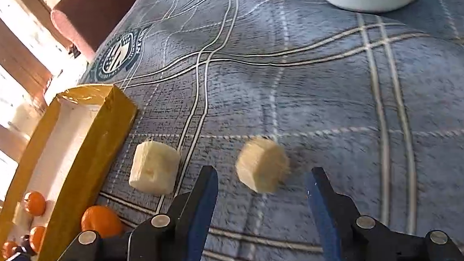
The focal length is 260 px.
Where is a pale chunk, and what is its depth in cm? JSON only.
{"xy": [263, 170], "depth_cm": 13.6}
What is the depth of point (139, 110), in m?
0.257
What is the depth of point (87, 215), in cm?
15.3
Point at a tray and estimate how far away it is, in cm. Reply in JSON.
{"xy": [99, 140], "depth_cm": 20.9}
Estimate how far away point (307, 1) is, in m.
0.227
